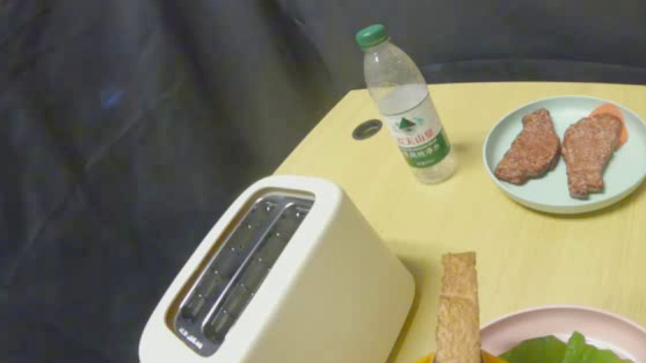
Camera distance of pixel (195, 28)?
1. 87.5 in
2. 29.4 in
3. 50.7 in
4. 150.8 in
2
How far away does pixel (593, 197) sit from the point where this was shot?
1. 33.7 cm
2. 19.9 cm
1
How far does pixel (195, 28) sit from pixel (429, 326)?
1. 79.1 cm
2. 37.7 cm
1
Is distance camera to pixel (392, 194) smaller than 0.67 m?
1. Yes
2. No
1
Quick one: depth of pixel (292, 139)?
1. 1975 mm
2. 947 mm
2
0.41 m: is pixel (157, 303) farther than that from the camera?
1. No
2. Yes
2
